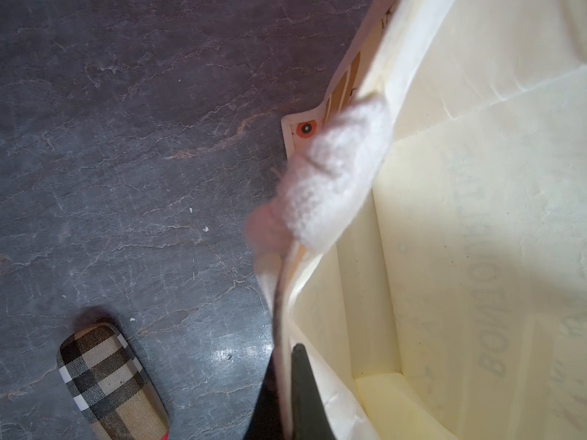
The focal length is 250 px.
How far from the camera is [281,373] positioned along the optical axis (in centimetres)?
7.6

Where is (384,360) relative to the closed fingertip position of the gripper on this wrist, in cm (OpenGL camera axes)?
(12.2, -12.2, -23.3)

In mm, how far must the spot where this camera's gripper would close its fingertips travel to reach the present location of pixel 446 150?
229

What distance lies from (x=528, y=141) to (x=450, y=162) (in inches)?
2.18

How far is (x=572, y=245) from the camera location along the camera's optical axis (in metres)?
0.19

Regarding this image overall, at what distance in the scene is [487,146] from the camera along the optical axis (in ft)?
0.68

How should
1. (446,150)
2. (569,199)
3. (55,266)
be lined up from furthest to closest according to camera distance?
(55,266)
(446,150)
(569,199)

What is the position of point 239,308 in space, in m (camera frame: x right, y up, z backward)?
(-0.070, -0.106, -0.316)

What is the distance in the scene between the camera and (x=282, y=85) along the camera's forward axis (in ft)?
1.04

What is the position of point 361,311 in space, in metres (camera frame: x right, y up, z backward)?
(0.088, -0.112, -0.328)

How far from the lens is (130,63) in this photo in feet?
0.97

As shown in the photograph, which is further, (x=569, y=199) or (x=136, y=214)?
(x=136, y=214)

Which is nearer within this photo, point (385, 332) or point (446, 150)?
point (446, 150)

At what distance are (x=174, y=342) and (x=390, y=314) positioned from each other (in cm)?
27.8

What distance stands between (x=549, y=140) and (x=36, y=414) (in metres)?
0.57

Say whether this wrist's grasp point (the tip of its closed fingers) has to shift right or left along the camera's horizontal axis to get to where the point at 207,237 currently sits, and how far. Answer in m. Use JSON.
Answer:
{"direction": "left", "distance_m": 0.105}

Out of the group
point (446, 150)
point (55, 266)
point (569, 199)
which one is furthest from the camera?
point (55, 266)

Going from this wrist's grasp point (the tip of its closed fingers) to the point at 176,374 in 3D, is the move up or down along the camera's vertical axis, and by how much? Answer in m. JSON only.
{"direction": "down", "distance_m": 0.131}

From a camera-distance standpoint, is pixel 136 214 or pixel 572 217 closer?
pixel 572 217

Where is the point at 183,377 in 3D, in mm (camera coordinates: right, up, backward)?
(-138, -185, -309)

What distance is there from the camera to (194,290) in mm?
309

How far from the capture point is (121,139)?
296 millimetres

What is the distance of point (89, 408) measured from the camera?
0.856ft

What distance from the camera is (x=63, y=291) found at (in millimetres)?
290

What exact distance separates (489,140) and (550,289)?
4.77 inches

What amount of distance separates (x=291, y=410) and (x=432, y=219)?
9.95 inches

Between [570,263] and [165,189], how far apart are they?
0.39m
